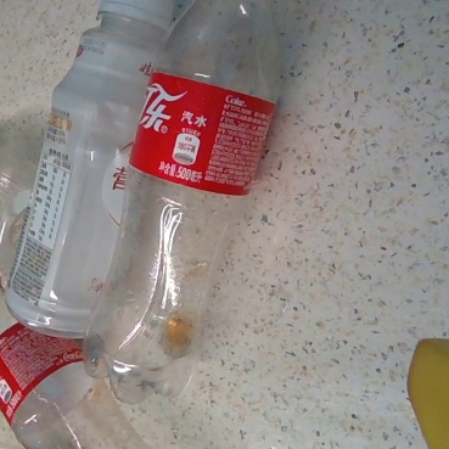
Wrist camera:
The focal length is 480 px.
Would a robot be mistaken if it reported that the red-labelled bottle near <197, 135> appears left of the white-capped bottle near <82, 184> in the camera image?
yes
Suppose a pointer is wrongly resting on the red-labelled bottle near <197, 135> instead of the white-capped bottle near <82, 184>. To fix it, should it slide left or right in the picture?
left
